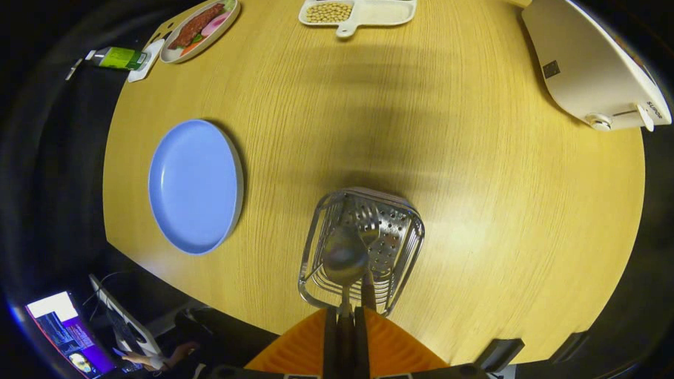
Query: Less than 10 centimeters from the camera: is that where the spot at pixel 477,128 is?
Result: no
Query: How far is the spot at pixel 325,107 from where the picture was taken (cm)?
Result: 26.4 centimeters
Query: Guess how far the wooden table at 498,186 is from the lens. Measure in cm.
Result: 20.9 centimeters
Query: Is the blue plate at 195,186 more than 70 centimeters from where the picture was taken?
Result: no
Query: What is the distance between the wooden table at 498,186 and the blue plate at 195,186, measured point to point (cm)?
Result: 39.3 centimeters
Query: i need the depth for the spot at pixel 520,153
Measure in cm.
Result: 20.0 centimeters
